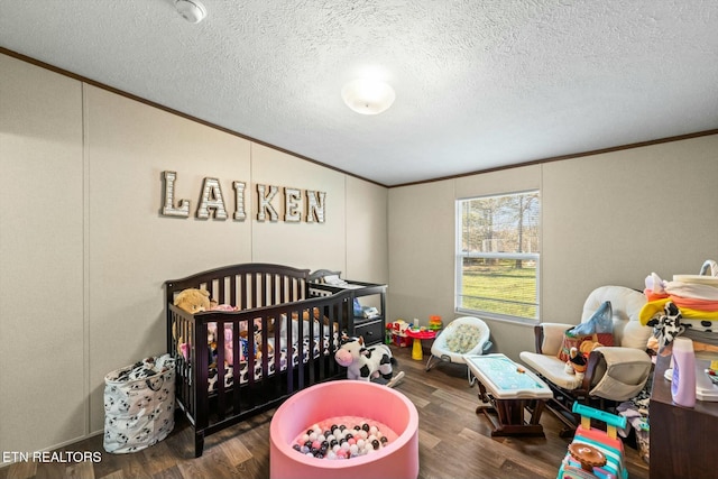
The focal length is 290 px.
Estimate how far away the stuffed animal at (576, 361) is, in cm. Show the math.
Edges: (576, 347), (569, 374)
Actual size ≈ 20.7 cm
Apparent size = √((576 − 569)² + (374 − 347)²) = 28 px
Distance = focal length × actual size ÷ apparent size = 290 × 20.7 ÷ 28 = 214.4 cm
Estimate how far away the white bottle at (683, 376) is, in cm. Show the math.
Edges: (683, 337), (683, 406)
Actual size ≈ 23.7 cm
Apparent size = 406 − 337 = 69 px
Distance = focal length × actual size ÷ apparent size = 290 × 23.7 ÷ 69 = 99.6 cm
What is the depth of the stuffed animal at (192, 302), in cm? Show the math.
Edges: (173, 301), (211, 301)
Actual size ≈ 29.5 cm
Apparent size = 211 − 173 = 38 px
Distance = focal length × actual size ÷ apparent size = 290 × 29.5 ÷ 38 = 225.1 cm
